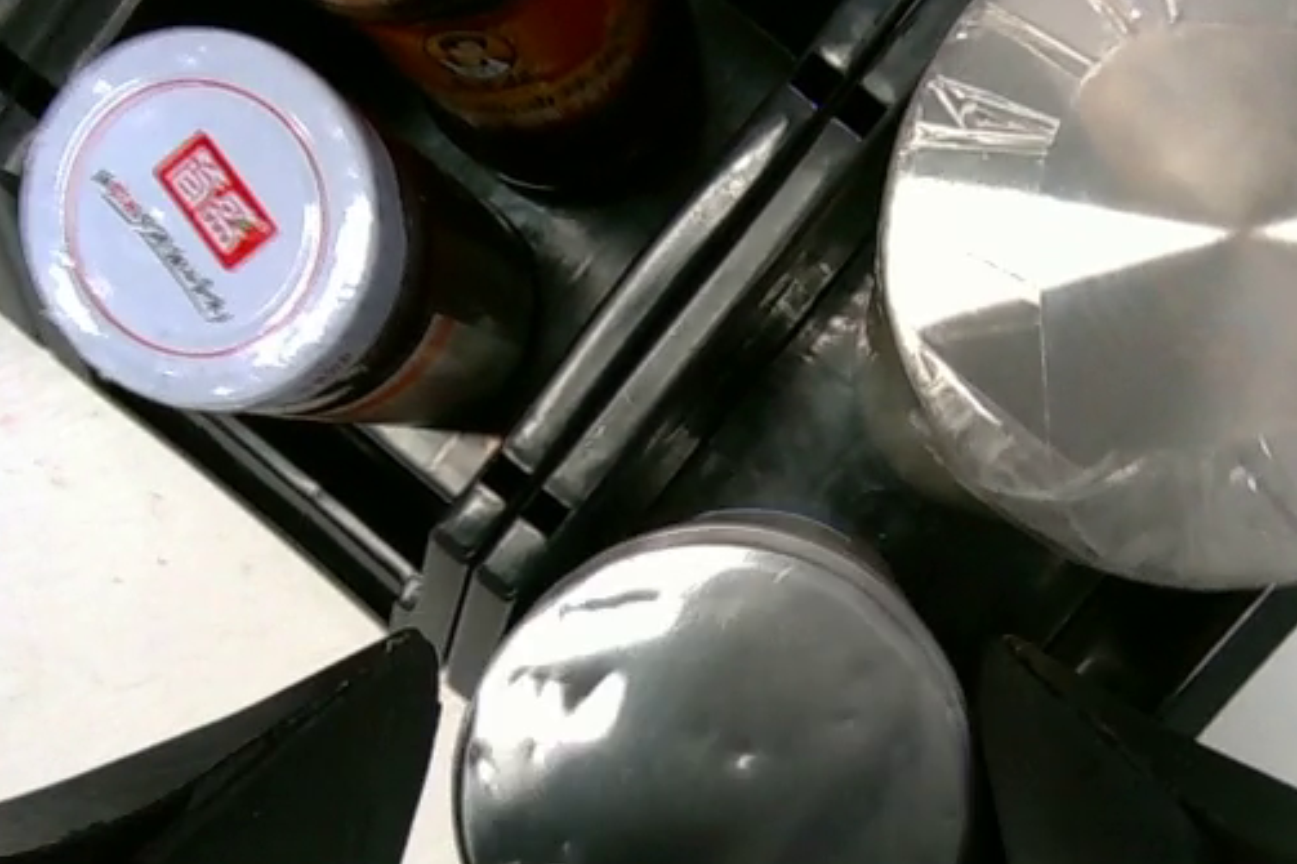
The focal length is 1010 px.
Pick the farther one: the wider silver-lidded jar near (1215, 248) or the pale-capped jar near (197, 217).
pale-capped jar
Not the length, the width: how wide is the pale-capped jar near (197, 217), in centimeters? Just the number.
5.7
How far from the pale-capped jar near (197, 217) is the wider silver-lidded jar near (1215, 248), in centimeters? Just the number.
15.1
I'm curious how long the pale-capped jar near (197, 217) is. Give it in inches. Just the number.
4.0
